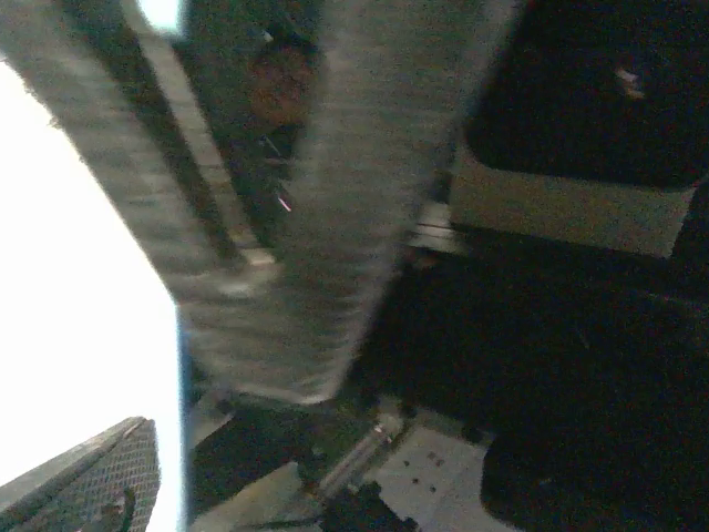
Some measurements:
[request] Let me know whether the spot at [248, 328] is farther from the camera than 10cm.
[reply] no
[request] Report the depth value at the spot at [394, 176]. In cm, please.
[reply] 4.1cm
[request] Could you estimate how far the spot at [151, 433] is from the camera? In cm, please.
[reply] 9.6cm
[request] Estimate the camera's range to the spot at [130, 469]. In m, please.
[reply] 0.089m
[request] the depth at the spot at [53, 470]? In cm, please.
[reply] 7.3cm
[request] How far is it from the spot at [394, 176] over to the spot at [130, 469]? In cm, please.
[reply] 7.9cm
